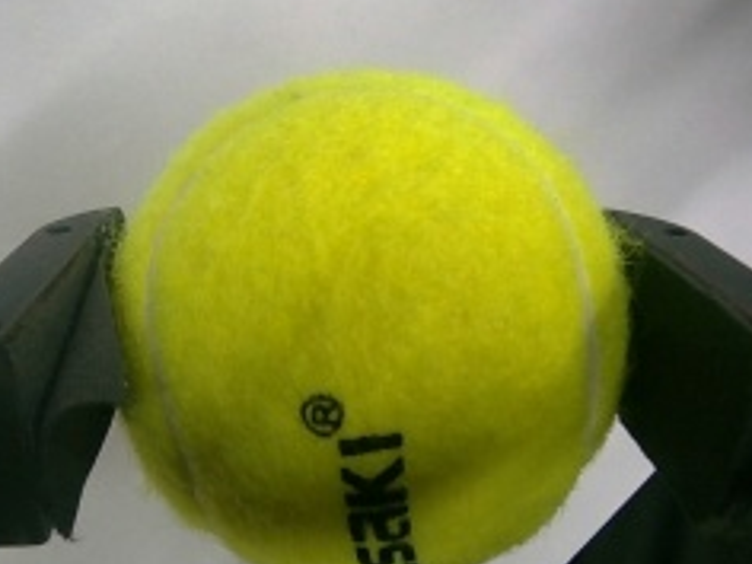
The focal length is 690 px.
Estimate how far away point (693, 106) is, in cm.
18.8
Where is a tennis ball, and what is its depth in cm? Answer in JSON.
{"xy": [371, 291], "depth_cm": 6.0}
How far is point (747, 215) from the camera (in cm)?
19.9
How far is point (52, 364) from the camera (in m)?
0.07
